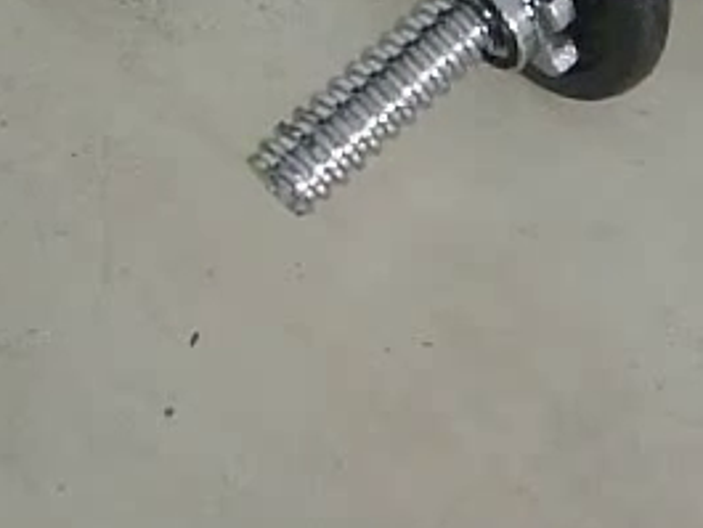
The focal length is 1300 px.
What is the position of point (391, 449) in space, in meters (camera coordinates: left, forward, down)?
(-0.012, 0.383, 0.055)

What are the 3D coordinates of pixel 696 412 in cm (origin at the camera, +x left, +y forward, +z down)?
(-10.2, 37.8, 4.4)

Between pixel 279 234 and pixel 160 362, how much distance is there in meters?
0.05

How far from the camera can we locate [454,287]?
1.295 ft

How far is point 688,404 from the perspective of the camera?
0.38 m

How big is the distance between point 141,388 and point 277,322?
0.04 metres

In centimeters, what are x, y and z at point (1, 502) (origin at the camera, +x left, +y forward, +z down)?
(10.0, 39.1, 6.9)

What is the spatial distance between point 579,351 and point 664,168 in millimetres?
64

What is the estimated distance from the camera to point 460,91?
0.41 m

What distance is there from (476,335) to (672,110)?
0.313 feet

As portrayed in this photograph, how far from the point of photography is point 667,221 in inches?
15.52

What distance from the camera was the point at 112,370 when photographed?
398 millimetres

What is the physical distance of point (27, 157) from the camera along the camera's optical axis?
1.376 feet

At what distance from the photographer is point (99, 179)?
415 millimetres

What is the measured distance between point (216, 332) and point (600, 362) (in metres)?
0.12

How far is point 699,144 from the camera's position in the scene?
400mm

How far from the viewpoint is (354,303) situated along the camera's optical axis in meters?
0.40

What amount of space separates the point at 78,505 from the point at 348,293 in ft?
0.33
